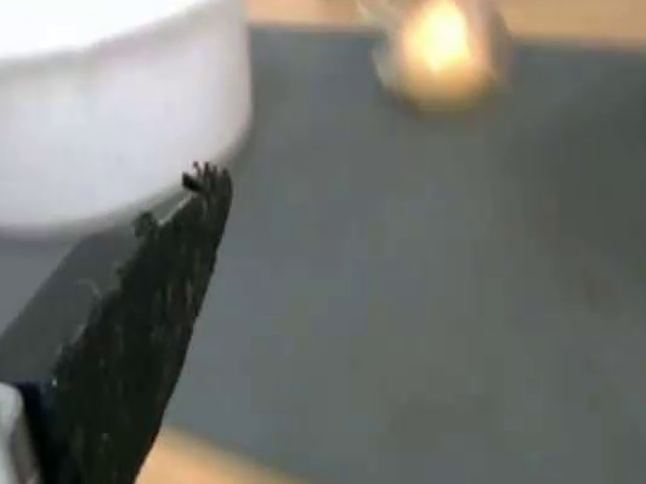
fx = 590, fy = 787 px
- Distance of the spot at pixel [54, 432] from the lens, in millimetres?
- approximately 80 mm
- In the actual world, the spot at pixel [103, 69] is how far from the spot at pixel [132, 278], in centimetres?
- approximately 25.7 cm
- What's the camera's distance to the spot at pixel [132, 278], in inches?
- approximately 3.8 in
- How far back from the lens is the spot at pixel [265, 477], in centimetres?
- approximately 23.3 cm
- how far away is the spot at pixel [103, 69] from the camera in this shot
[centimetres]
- approximately 32.7 cm
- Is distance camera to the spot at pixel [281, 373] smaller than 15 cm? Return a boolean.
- false
